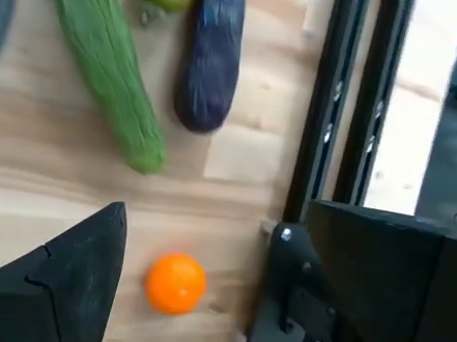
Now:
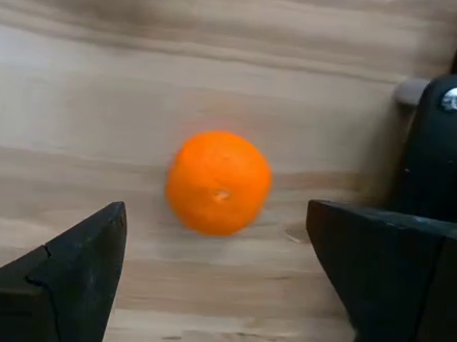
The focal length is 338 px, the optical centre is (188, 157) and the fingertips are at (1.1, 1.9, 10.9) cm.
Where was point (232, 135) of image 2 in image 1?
[184, 254]
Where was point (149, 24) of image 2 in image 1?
[140, 195]
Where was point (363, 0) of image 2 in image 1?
[246, 182]
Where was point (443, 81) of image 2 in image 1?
[281, 226]
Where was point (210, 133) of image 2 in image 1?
[173, 254]
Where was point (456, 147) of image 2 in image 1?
[289, 257]
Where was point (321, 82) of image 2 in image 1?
[227, 222]
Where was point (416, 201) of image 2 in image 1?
[274, 286]
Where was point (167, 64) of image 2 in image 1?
[149, 217]
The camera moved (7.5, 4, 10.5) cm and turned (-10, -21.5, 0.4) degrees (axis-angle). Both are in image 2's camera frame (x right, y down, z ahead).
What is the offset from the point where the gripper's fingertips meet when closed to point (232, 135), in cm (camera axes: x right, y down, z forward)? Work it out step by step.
Same point in image 1: (184, 254)
Lens distortion: small
With the camera's turn undone = (184, 254) rotated by (10, 21.5, -0.4) degrees = (315, 196)
Parallax in x = 315 - 232 = 83 px
Pixels from centre = 315 - 188 = 127 px
Depth = (focal length * move right - pixels from centre * move ahead) / parallax = (338 * 7.5 - 127 * 10.5) / 83 = (2535 - 1333.5) / 83 = 1201.5 / 83 = 14.5 cm
Right of the camera = (x - centre x) * depth / focal length = (232 - 188) * 14.5 / 338 = 1.9 cm
Down from the camera = (y - centre y) * depth / focal length = (135 - 157) * 14.5 / 338 = -0.9 cm
Offset = (right, down, depth) - fingertips = (1.9, -0.9, 14.5) - (1.1, 1.9, 10.9) = (0.8, -2.8, 3.6) cm
Between the fingers? no
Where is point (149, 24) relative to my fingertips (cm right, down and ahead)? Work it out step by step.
Same point in image 1: (140, 195)
Lens distortion: small
With the camera's turn undone = (140, 195) rotated by (10, 21.5, -0.4) degrees = (269, 135)
Parallax in x = 269 - 149 = 120 px
Pixels from centre = 269 - 188 = 81 px
Depth = (focal length * move right - pixels from centre * move ahead) / parallax = (338 * 7.5 - 81 * 10.5) / 120 = (2535 - 850.5) / 120 = 1684.5 / 120 = 14.0 cm
Right of the camera = (x - centre x) * depth / focal length = (149 - 188) * 14.0 / 338 = -1.6 cm
Down from the camera = (y - centre y) * depth / focal length = (24 - 157) * 14.0 / 338 = -5.5 cm
Offset = (right, down, depth) - fingertips = (-1.6, -5.5, 14.0) - (1.1, 1.9, 10.9) = (-2.7, -7.4, 3.1) cm
Between the fingers? no
